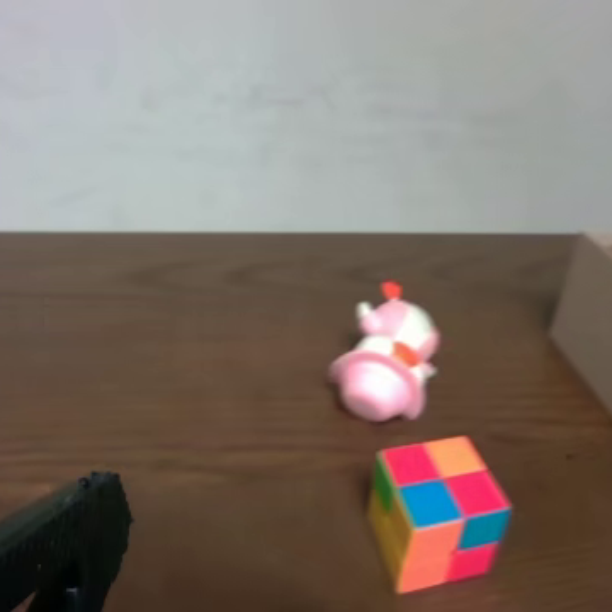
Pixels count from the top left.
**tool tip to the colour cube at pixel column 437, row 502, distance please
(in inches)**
6.8in

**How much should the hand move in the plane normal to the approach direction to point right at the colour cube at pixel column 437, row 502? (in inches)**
1.1in to the right / 4.8in down

